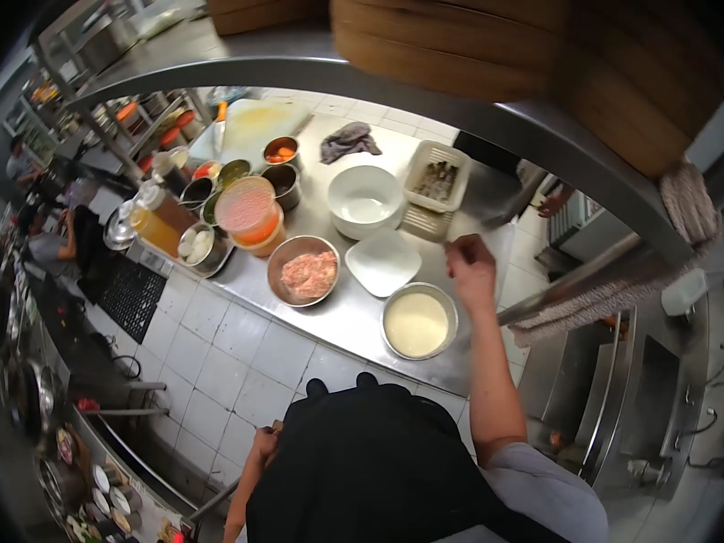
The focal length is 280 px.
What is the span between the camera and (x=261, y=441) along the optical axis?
545 mm

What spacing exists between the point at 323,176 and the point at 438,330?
0.551 m

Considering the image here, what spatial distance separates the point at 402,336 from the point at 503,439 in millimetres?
298

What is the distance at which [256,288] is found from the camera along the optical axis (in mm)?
669

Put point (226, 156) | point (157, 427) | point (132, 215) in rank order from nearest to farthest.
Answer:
point (132, 215), point (226, 156), point (157, 427)

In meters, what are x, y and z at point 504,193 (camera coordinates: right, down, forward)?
(0.447, -0.251, 0.768)

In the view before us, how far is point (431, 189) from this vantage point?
0.728 metres

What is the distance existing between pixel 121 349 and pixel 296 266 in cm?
155.6

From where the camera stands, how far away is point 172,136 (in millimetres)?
1092

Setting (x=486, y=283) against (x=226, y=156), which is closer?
(x=486, y=283)

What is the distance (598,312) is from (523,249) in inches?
55.34

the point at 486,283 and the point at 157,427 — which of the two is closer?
the point at 486,283

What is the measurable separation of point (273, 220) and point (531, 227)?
1469mm

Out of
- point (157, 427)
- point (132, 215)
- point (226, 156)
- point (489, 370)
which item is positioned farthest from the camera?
point (157, 427)

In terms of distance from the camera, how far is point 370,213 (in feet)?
2.350

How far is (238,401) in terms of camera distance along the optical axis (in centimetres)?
124.4

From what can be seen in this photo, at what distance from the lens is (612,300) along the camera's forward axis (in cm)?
24.0

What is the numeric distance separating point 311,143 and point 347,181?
0.243 m

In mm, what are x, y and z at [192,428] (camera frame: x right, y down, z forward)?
(-938, 846, 1124)

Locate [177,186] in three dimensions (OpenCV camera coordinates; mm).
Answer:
(-554, -262, 672)

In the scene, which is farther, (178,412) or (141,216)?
(178,412)

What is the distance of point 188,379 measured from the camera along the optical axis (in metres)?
1.250

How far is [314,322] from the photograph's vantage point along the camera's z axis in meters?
0.651
